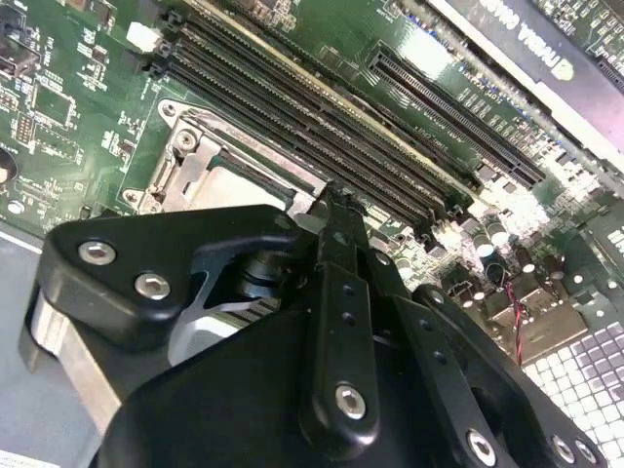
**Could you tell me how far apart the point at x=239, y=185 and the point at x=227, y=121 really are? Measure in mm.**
Approximately 29mm.

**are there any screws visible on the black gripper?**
yes, there are several silver screws on it.

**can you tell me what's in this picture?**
a black robotic gripper is held over a green computer circuit board with long black slots and a metal-framed socket.

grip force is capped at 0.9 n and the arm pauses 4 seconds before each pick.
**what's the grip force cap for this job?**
0.9 n

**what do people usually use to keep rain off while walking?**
an umbrella

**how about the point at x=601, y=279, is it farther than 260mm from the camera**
No.

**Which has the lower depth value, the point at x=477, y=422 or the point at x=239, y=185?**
The point at x=477, y=422.

